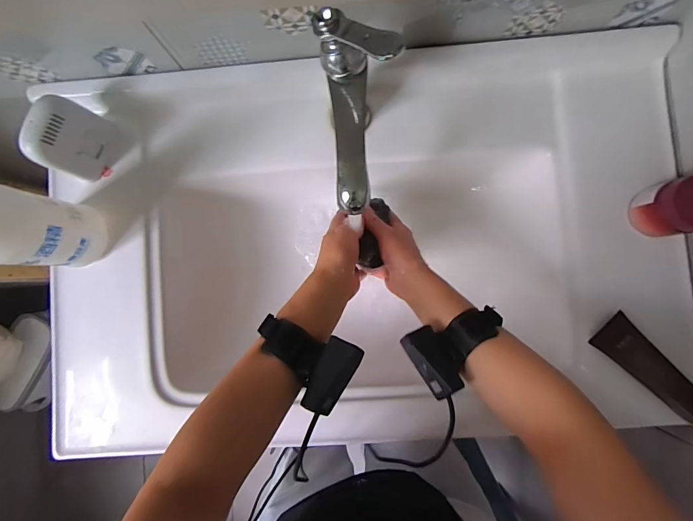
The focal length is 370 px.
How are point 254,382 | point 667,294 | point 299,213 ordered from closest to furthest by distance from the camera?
point 254,382, point 667,294, point 299,213

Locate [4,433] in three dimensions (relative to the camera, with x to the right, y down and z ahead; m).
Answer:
(-1.050, 0.529, 1.147)

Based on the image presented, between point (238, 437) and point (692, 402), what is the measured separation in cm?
48.3

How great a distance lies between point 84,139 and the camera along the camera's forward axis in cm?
44.5

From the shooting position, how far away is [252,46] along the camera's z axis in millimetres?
427

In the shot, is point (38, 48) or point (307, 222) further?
point (307, 222)

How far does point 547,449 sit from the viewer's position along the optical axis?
0.316m

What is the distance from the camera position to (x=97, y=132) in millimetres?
455

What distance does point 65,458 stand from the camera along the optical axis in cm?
47.6

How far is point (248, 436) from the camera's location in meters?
0.312

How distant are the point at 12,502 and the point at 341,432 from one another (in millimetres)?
1411

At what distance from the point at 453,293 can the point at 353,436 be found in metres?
0.211

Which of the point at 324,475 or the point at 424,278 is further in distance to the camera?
the point at 324,475

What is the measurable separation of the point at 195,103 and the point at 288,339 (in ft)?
1.163

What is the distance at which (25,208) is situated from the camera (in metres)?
0.378

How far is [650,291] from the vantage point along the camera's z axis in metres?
0.446

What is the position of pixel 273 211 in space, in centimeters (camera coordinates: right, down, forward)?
(-11.5, -7.8, 58.6)

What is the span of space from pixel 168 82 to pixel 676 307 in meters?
0.683

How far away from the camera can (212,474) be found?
0.286 m

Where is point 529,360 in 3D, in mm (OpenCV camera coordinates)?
(170, 93, 351)

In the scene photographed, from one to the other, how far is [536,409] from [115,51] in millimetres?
568

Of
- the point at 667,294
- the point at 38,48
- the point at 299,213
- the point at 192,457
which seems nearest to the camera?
the point at 192,457

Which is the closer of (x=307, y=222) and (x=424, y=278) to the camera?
(x=424, y=278)
